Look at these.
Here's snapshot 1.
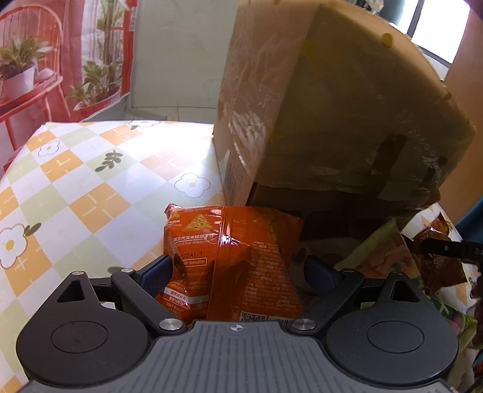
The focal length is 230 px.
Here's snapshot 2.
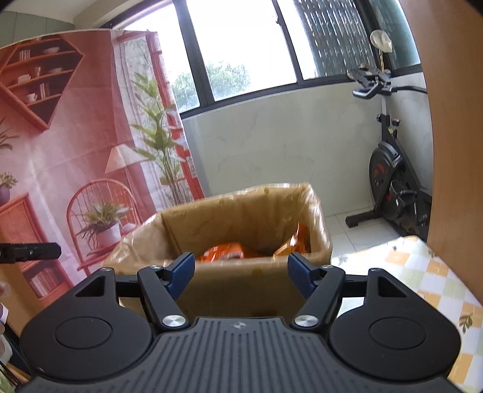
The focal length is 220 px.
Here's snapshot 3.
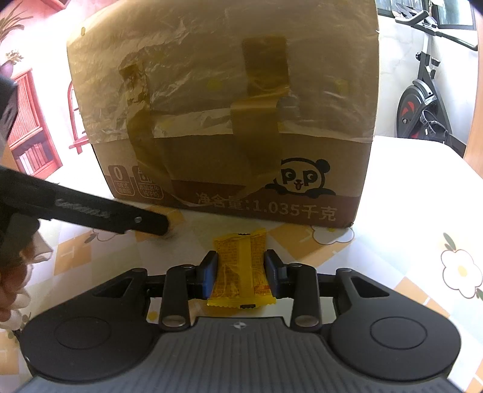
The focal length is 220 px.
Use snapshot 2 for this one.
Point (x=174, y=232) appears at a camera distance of 44.2 centimeters.
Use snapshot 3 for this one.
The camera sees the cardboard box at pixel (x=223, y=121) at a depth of 15.9 centimeters.
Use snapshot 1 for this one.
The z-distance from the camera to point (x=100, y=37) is 66.8 centimeters.
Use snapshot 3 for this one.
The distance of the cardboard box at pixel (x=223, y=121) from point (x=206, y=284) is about 11.5 centimeters.
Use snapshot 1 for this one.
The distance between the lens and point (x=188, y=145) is 32.8 centimeters.
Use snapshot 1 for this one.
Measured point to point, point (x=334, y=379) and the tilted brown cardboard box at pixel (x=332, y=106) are 13.2 centimeters apart.
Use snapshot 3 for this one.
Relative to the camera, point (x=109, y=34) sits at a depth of 13.3 centimeters.
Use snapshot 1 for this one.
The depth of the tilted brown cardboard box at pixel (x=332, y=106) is 11.9 centimeters.
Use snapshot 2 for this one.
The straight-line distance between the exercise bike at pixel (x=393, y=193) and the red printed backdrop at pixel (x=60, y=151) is 154.8 centimeters.
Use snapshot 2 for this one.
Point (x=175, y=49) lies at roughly 156.3 centimeters from the camera.
